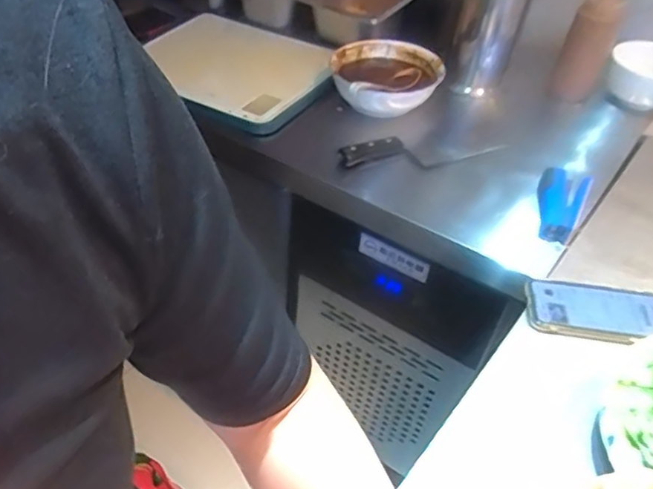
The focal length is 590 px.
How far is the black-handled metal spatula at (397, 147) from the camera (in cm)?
87.0
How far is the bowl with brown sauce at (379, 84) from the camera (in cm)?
95.9
